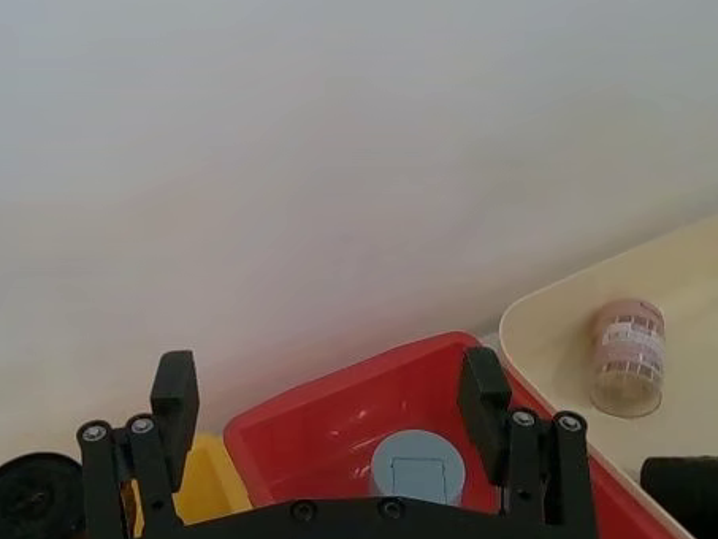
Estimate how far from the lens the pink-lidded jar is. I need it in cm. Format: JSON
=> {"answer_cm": 47.9}
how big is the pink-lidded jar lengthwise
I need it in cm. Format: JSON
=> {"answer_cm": 9.6}
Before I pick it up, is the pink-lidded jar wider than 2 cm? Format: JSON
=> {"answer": true}
